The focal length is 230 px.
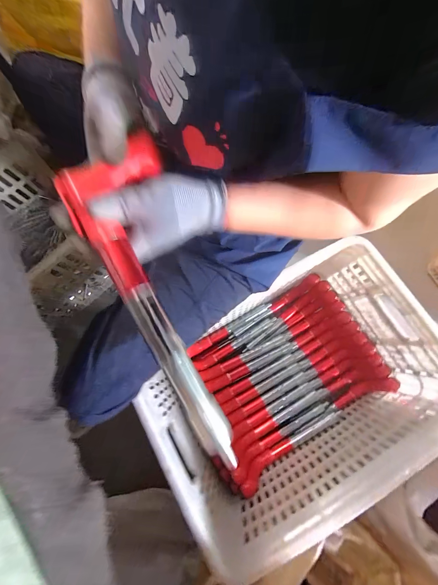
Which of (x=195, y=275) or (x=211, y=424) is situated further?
(x=195, y=275)

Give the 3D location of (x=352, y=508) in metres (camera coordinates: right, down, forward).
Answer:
(0.230, 0.374, 0.394)

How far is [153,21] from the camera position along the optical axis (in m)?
0.160

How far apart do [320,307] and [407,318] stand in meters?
0.233

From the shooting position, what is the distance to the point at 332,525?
388 mm

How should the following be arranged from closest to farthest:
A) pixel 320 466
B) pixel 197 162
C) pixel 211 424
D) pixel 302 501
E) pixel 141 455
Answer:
1. pixel 211 424
2. pixel 197 162
3. pixel 302 501
4. pixel 320 466
5. pixel 141 455

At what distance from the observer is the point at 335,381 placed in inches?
27.45

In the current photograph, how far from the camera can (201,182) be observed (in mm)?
226

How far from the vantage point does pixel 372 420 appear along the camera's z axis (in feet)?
1.865

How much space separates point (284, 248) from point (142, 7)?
0.321 metres

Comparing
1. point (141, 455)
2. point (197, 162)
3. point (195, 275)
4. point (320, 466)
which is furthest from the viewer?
point (141, 455)

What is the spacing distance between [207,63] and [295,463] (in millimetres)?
752

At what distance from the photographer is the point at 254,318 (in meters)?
0.727

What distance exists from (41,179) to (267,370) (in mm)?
947

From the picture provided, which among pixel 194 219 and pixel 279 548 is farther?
pixel 279 548

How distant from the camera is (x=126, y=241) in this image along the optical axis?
0.708 feet

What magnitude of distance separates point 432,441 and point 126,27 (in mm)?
736

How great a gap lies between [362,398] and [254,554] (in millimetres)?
456

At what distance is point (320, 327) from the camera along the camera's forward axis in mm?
709

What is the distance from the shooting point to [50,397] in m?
0.252

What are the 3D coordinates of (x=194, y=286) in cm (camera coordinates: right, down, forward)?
(-4.0, -1.0, 38.0)

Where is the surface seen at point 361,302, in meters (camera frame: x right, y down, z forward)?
(0.389, 0.028, 0.624)

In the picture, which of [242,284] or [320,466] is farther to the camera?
[320,466]
